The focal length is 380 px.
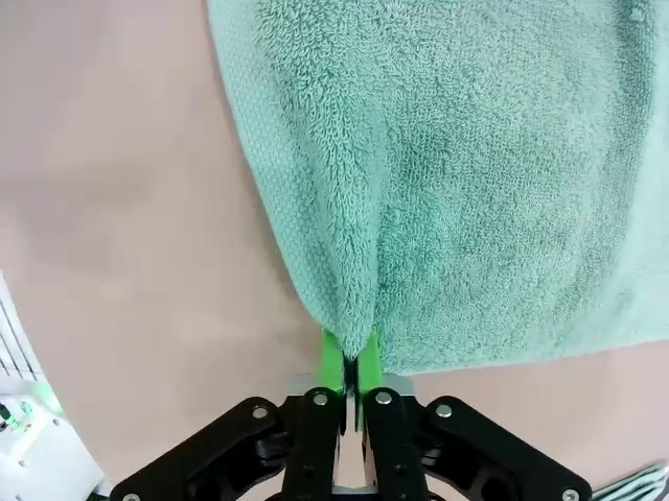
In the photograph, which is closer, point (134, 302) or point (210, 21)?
point (210, 21)

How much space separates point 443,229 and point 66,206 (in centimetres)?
15.2

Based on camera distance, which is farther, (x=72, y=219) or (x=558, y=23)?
(x=72, y=219)

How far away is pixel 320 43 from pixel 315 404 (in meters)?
0.106

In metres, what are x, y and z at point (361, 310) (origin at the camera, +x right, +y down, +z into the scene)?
(0.009, 0.018, 0.129)

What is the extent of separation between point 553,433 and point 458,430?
0.537 ft

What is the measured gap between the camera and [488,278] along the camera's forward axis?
13.9 cm

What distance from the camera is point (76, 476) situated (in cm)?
32.6

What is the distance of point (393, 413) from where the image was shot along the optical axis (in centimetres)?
9.8

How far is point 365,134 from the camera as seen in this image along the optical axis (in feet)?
0.377

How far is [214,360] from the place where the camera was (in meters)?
0.161

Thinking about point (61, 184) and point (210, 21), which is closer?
point (210, 21)

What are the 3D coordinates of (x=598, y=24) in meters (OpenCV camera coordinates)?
(0.104, -0.093, 0.103)

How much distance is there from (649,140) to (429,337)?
0.129m

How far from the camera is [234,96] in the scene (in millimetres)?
114

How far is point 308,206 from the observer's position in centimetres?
12.4

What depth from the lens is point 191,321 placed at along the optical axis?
6.02 inches

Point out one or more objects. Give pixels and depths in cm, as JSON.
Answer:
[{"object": "towel", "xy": [470, 177], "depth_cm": 12.4}]
